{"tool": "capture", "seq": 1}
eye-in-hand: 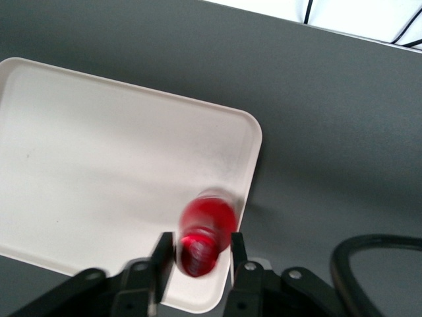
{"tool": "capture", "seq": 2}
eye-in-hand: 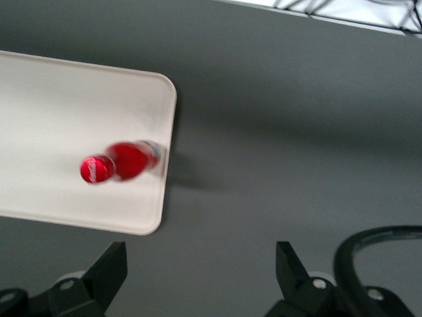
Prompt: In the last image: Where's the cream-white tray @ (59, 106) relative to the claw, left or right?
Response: left

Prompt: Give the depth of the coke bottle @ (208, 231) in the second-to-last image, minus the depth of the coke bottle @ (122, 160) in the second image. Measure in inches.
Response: -5.5 inches

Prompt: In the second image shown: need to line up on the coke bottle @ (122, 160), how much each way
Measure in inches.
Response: 3.7 inches left, then 1.3 inches up

